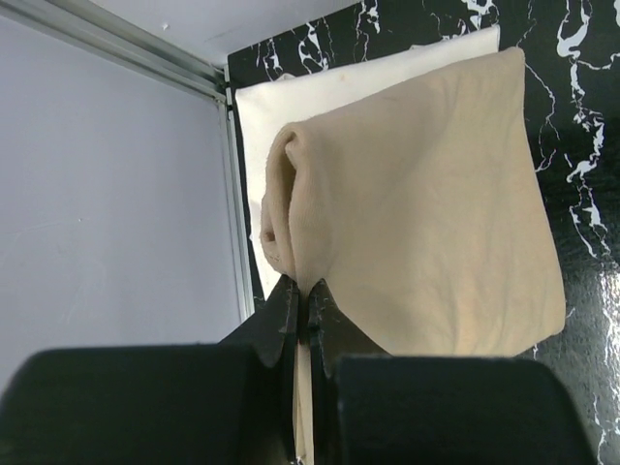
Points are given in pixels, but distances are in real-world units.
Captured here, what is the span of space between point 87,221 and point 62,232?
2.4cm

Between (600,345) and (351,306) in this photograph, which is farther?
(600,345)

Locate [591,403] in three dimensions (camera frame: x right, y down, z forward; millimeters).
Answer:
(224, 134, 299)

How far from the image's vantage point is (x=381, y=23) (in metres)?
0.366

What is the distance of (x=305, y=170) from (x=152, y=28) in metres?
0.353

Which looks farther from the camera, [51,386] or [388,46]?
[388,46]

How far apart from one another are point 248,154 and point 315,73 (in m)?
0.107

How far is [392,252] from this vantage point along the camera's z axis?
0.188 metres

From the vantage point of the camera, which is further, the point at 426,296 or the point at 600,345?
the point at 600,345

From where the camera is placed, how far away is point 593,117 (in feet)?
0.961

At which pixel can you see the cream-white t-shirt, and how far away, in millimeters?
(339, 82), 357 millimeters

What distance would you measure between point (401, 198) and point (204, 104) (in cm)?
37.0

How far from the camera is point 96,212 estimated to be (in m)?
0.337

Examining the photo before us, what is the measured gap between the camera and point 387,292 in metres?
0.189

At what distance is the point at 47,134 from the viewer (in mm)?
306

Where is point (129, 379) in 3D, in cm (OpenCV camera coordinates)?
(-1.6, 1.2, 3.3)

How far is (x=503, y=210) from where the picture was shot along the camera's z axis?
0.255 meters

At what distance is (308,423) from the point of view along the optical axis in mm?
111
